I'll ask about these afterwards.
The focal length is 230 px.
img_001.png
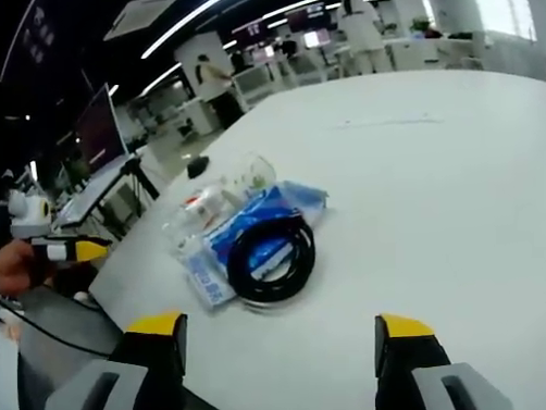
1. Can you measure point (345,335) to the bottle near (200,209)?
About 12.3 inches.
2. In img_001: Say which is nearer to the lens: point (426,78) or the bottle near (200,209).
Going with the bottle near (200,209).
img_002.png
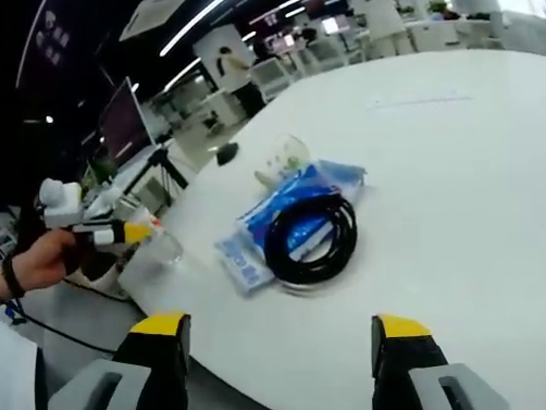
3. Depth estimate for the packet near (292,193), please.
Roughly 12.3 inches.
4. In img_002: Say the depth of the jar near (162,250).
It's 14.1 inches away.
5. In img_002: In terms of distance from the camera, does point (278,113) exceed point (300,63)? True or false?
False.
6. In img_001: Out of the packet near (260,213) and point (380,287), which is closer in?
Point (380,287) is the nearer one.
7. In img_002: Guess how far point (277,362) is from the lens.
Close to 7.2 inches.
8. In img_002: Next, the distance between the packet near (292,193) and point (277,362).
Best guess: 8.4 inches.
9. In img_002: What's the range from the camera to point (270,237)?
Depth: 10.6 inches.
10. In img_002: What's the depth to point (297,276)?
Close to 9.1 inches.
